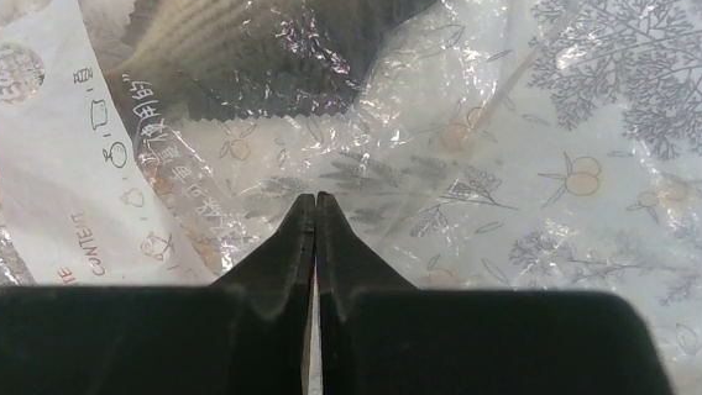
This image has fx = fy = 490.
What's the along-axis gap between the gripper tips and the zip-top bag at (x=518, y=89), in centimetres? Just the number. 4.4
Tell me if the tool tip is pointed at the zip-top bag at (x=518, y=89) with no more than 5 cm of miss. no
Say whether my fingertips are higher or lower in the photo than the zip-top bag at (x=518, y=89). lower
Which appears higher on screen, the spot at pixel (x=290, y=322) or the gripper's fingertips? the gripper's fingertips
